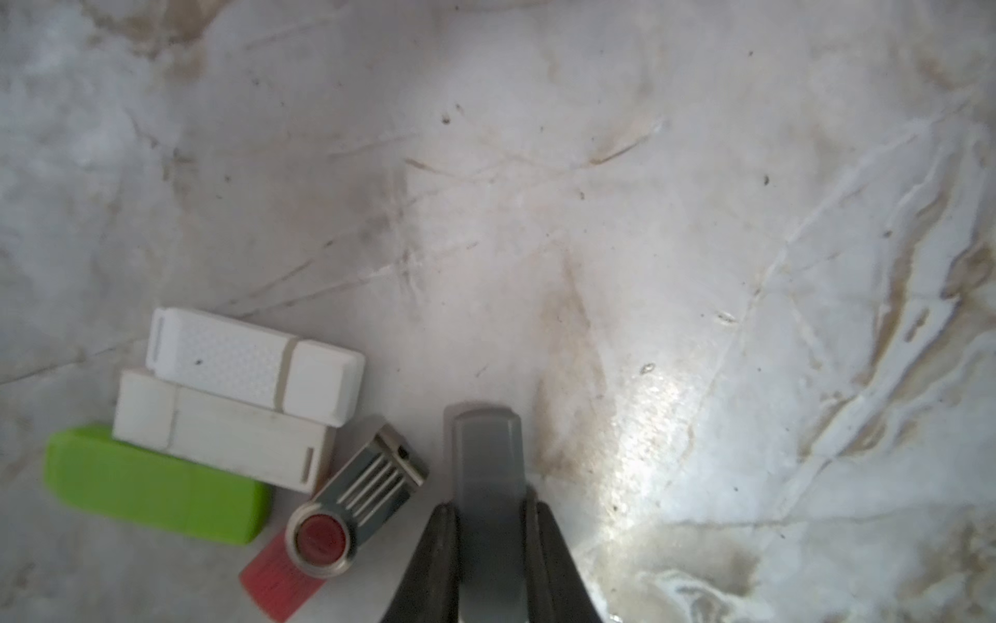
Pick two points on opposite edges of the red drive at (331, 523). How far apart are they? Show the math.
Actual size ≈ 1.5 cm
Edge pixels: (309, 501), (357, 549)
Size in the image = √((357 - 309)² + (549 - 501)²) = 68 px
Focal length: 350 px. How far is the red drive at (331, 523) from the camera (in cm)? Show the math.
Depth = focal length × actual size / size in the image = 350 × 1.5 / 68 = 7.7 cm
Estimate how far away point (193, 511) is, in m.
0.08
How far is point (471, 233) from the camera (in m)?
0.09
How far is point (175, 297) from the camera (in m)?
0.09
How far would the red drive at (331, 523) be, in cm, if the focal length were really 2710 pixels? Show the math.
Depth = focal length × actual size / size in the image = 2710 × 1.5 / 68 = 59.8 cm
